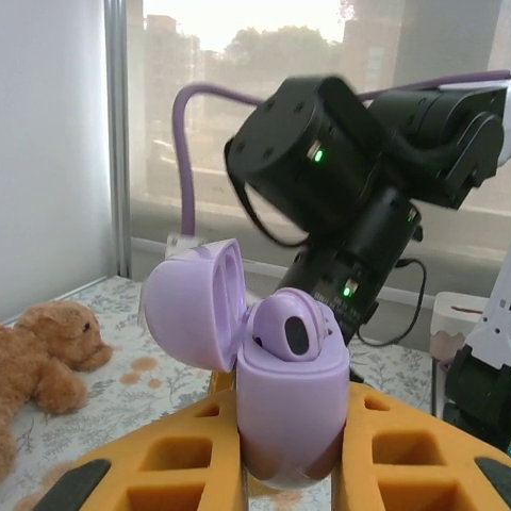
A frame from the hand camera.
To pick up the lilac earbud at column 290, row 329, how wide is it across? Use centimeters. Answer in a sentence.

For the lilac earbud at column 290, row 329, the width is 1.3 centimeters.

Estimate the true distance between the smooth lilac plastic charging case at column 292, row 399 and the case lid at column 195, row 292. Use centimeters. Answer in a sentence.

The smooth lilac plastic charging case at column 292, row 399 and the case lid at column 195, row 292 are 2.4 centimeters apart.

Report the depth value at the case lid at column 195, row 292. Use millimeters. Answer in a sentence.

The camera sees the case lid at column 195, row 292 at a depth of 71 millimeters.

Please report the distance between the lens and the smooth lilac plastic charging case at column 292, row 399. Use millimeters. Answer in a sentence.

The range from the camera to the smooth lilac plastic charging case at column 292, row 399 is 67 millimeters.

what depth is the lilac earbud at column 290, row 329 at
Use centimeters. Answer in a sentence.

In camera coordinates, the lilac earbud at column 290, row 329 has a depth of 7.1 centimeters.

